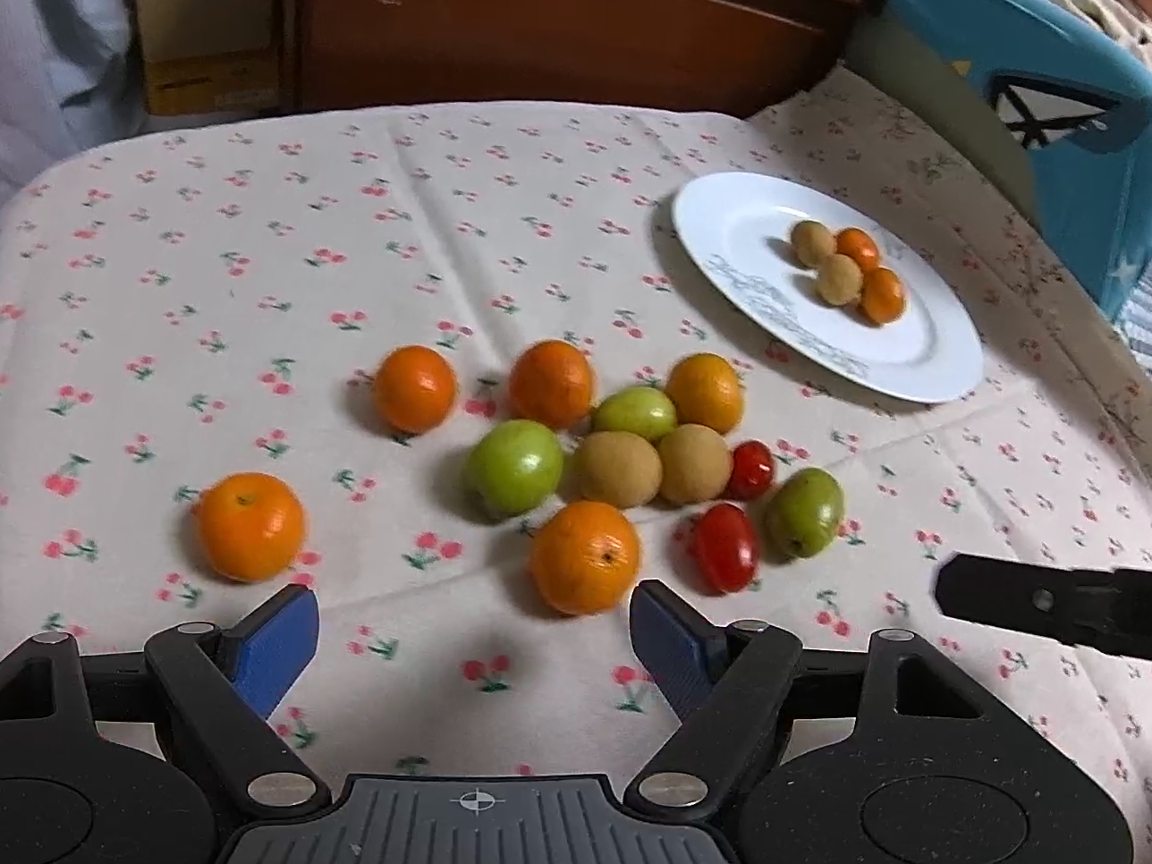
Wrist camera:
dist the orange @ (584, 560) to the cherry-print cloth @ (191, 306) (centimetres)? Answer: 19.2 cm.
gripper aperture needed for the orange @ (584, 560) (centimetres)? Answer: 3.4 cm.
The cherry-print cloth — depth (centimetres)? Answer: 26.1 cm.
